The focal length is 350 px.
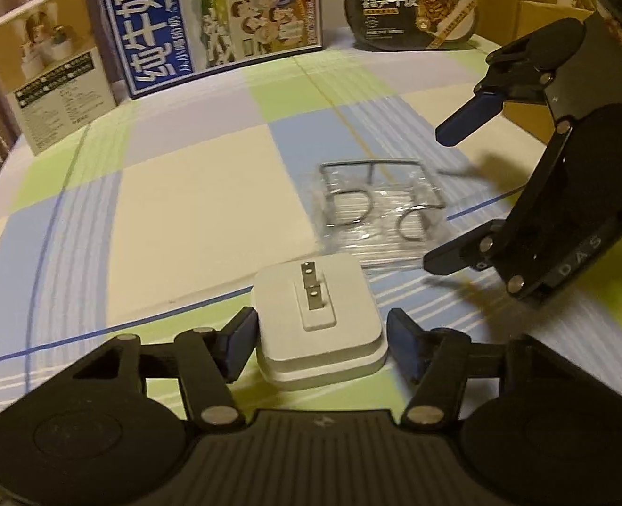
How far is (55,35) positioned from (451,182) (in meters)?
0.449

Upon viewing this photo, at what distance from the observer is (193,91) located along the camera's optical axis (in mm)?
385

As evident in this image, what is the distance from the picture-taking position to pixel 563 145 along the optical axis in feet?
0.366

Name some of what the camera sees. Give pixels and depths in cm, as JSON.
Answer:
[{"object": "checked tablecloth", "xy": [189, 194], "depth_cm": 26.1}, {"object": "white square plug adapter", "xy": [319, 323], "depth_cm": 14.3}]

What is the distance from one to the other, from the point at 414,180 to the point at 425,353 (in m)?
0.177

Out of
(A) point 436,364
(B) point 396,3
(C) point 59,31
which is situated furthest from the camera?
(B) point 396,3

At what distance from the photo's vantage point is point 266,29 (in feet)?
1.292

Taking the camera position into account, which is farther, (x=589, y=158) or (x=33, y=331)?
(x=33, y=331)

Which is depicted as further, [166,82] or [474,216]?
[166,82]

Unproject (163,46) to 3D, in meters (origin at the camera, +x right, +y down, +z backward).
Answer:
(-0.188, -0.254, -0.357)

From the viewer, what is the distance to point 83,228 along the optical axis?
244mm

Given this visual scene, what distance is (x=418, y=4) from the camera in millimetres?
390

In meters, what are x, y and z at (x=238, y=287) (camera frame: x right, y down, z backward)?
(-0.043, 0.021, -0.203)

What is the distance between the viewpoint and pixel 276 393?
0.162 meters

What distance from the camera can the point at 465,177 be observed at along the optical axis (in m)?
0.252

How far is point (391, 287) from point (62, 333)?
21.2 cm

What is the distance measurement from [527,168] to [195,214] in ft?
0.903

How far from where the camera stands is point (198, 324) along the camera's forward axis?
0.189 m
